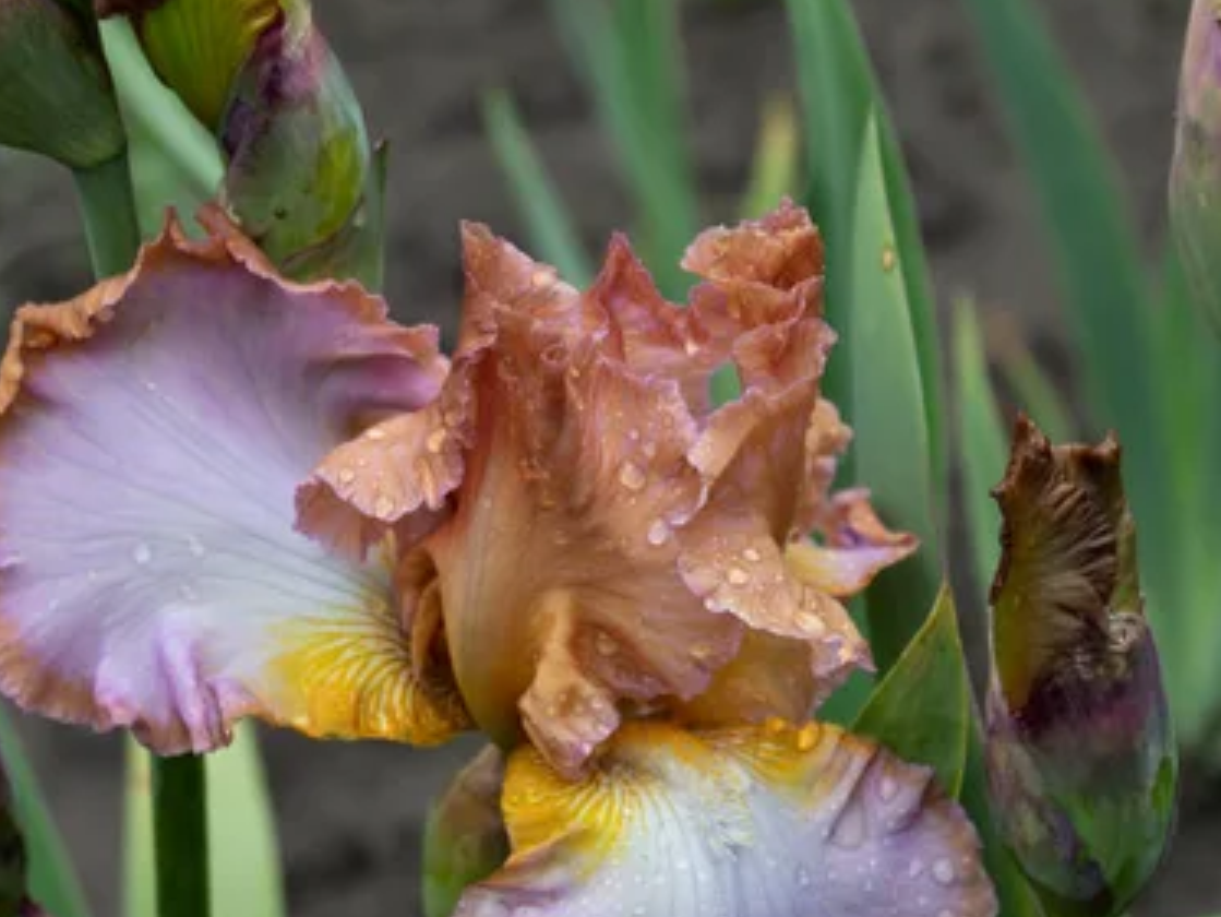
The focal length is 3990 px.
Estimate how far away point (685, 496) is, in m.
0.474
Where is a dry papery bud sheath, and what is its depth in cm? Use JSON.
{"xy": [1078, 692], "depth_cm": 46.9}
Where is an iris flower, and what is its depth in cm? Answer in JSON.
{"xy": [509, 620], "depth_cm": 48.7}
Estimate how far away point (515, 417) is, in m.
0.477
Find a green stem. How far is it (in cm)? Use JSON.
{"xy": [181, 898], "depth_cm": 52.2}
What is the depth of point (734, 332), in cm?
49.3
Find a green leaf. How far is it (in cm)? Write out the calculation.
Position in the image: (885, 404)
Edge pixels: (872, 116), (905, 646)
Size in the image = √((905 − 872)² + (646 − 116)²) = 531 px
Real size ≈ 7.2 cm
Depth = focal length × real size ÷ size in the image = 3990 × 7.2 ÷ 531 = 54.1 cm
